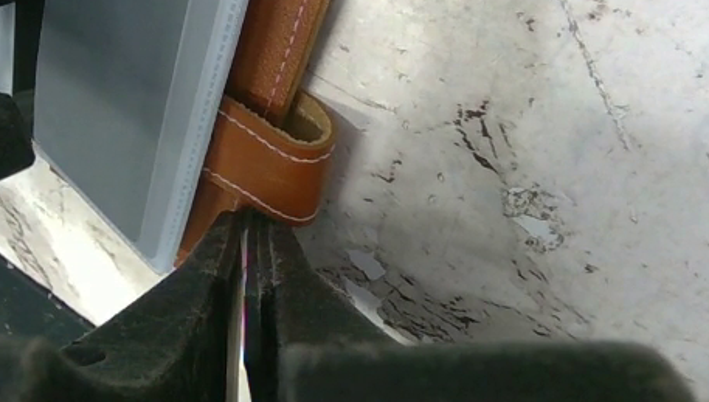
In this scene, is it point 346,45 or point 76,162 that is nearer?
point 346,45

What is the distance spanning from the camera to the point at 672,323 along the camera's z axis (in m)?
0.12

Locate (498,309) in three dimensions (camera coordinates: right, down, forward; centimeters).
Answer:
(2.7, 2.0, 13.4)

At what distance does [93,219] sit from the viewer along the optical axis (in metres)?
0.18

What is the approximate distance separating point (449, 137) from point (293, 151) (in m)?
0.03

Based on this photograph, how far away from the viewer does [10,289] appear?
0.23 metres

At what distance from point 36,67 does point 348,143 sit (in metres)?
0.08

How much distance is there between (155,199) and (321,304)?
0.07m

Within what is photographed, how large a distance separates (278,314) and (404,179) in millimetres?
48

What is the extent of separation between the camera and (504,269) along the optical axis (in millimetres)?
129

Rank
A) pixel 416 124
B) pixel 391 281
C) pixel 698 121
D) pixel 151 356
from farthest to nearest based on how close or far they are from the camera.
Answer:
1. pixel 391 281
2. pixel 416 124
3. pixel 698 121
4. pixel 151 356

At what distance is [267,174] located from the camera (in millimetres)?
128

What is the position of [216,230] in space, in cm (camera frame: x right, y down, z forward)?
(-2.7, 0.6, 12.9)

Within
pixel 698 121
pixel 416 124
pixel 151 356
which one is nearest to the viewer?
pixel 151 356

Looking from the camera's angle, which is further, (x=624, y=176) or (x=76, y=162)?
(x=76, y=162)

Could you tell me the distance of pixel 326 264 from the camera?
0.491 ft

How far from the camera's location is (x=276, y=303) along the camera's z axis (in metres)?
0.09

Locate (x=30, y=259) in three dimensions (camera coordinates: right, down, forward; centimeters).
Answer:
(-10.8, 2.0, 21.5)

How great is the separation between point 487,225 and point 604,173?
23mm

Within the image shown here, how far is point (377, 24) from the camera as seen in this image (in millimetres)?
116

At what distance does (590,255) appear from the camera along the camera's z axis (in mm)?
120

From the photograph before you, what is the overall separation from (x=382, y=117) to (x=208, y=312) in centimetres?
5.3
